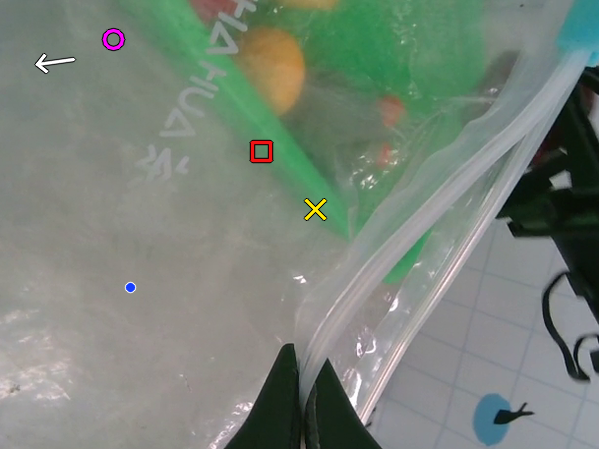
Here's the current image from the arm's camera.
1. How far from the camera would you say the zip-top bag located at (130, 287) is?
about 25.5 cm
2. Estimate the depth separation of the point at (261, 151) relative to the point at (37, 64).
about 13.5 cm
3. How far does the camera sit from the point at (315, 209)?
about 40.1 cm
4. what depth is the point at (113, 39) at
about 21.1 cm
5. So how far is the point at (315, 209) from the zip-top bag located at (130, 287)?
about 20.3 cm
